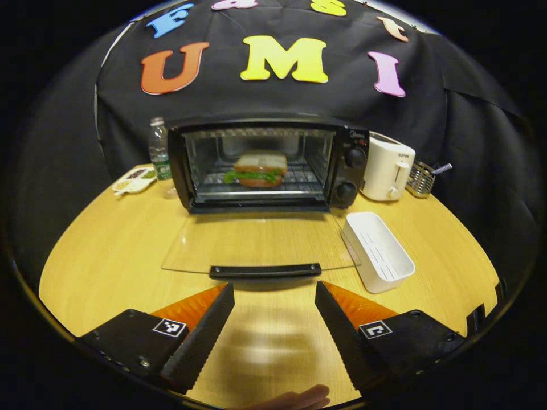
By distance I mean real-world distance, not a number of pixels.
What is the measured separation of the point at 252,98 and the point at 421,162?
0.879 m

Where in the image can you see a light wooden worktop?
(105, 255)

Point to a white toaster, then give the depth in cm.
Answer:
(387, 168), 32.7 cm

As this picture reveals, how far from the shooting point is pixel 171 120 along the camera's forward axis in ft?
1.910

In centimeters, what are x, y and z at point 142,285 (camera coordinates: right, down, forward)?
(-19.9, 13.5, 19.5)

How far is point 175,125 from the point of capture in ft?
0.731

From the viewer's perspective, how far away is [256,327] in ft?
0.543

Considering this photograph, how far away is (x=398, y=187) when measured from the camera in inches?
13.61

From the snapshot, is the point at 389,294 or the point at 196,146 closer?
the point at 389,294

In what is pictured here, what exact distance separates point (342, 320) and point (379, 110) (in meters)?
0.833

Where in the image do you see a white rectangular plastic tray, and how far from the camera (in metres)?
(379, 250), 0.256 metres

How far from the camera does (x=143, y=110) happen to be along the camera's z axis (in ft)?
1.720

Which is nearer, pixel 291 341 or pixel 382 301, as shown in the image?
pixel 291 341

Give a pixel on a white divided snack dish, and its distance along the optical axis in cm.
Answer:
(133, 181), 48.7 cm

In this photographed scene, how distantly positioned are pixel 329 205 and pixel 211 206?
21.7 cm

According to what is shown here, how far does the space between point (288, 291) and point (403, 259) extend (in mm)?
175

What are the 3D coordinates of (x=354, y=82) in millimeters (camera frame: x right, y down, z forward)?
(317, -562, 513)

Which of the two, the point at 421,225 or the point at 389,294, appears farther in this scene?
the point at 421,225

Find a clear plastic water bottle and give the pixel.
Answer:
[160,151]

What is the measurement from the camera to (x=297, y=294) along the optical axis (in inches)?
8.15

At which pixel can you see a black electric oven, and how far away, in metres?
[264,164], 0.338 metres

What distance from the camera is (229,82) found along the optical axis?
0.528 metres

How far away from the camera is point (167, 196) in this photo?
1.301ft
